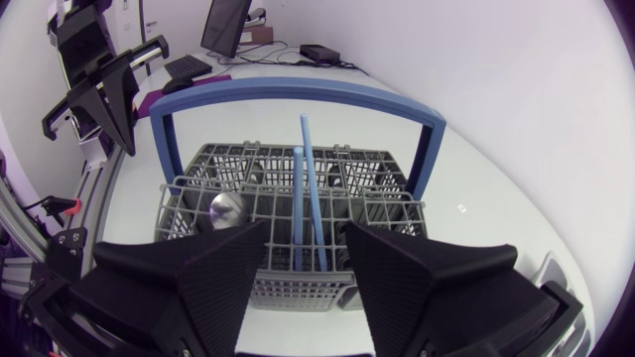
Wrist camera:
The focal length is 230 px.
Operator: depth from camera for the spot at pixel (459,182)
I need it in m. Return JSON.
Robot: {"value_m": 0.400}
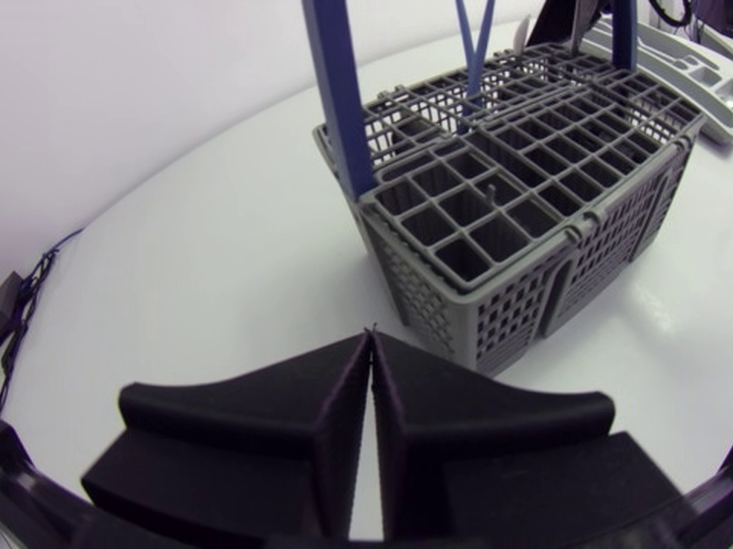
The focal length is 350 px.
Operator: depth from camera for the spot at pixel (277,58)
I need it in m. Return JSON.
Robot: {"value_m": 0.498}
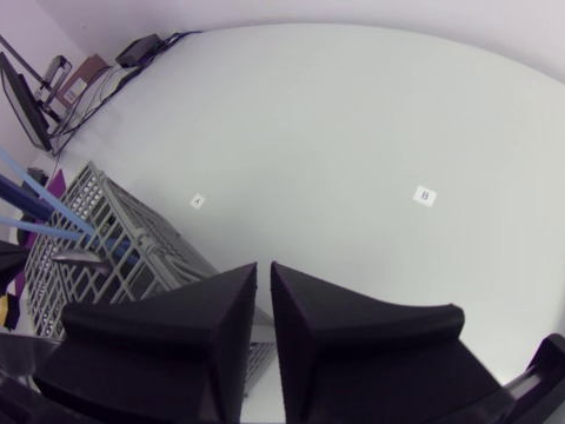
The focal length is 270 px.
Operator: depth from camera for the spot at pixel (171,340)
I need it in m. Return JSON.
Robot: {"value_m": 0.035}
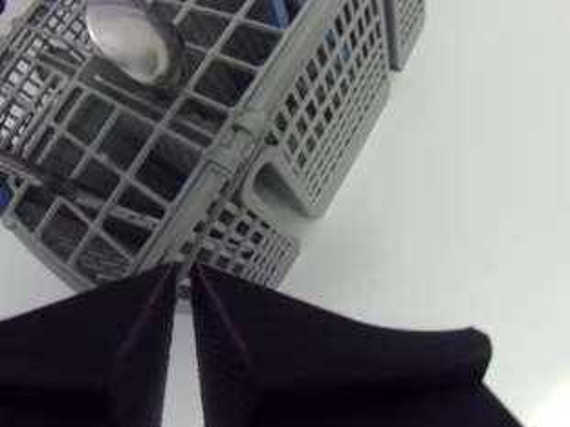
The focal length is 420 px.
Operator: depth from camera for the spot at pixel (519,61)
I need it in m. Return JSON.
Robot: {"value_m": 0.212}
